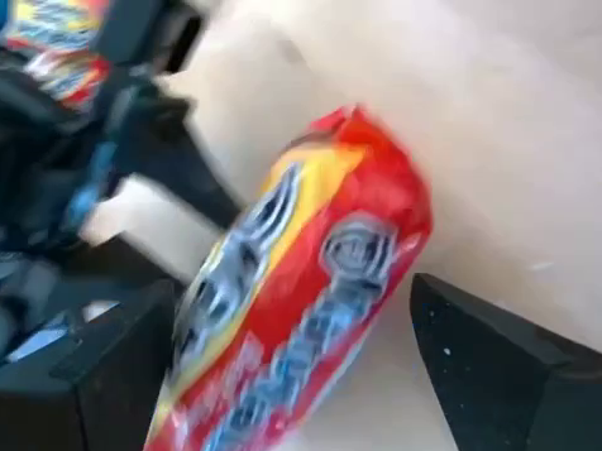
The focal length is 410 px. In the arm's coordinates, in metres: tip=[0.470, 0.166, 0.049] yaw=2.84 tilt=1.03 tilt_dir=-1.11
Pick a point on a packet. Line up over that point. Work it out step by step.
Packet: at (302, 278)
Going straight down, the gripper lands at: (288, 298)
Offset right in the picture ≈ 0.016 m
Offset up in the picture ≈ 0.001 m
Picture right, in the arm's axes = (cos(yaw), sin(yaw)) = (cos(2.84), sin(2.84)) = (-0.955, 0.297)
Picture up, in the arm's axes = (-sin(yaw), cos(yaw)) = (-0.297, -0.955)
Move = offset right * picture right + offset up * picture up = 0.016 * (-0.955, 0.297) + 0.001 * (-0.297, -0.955) = (-0.016, 0.004) m
New position = tip + move = (0.470, 0.166) + (-0.016, 0.004) = (0.454, 0.170) m
Distance to move = sqrt((-0.016)^2 + 0.004^2) = 0.016 m
Lined up to begin with (within 0.02 m)? 0.016 < 0.02, so yes
